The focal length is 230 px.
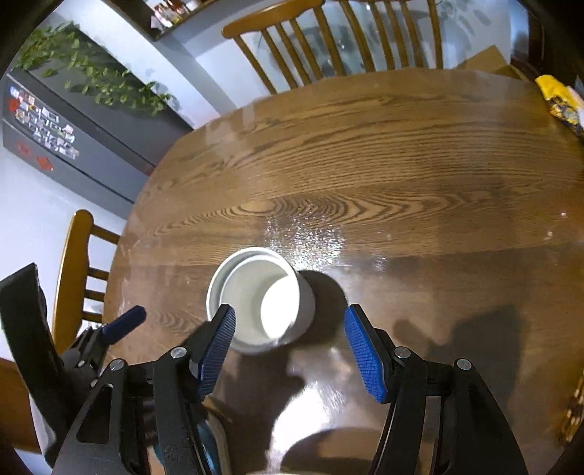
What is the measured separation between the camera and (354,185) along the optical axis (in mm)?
230

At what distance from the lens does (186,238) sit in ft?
1.05

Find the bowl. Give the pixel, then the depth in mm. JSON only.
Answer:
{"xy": [261, 299], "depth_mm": 225}

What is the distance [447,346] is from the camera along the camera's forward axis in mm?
145

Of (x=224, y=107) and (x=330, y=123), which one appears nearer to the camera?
(x=330, y=123)

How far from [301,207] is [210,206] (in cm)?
15.0

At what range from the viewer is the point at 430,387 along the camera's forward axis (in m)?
0.06

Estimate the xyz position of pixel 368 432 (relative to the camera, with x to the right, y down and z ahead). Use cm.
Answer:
(7.1, 16.4, 14.5)

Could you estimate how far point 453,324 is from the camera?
0.487 ft

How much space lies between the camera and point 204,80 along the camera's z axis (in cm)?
93.3

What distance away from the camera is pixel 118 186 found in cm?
103.6

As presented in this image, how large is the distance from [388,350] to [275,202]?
22.0 cm

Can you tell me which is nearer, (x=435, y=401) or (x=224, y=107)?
(x=435, y=401)

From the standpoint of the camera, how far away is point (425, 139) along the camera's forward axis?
209mm

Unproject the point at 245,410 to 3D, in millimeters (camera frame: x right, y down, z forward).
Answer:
(-49, 175, 197)

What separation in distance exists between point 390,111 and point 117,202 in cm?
167.6

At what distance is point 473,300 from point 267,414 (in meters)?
0.23

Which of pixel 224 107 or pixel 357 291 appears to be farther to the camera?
pixel 224 107
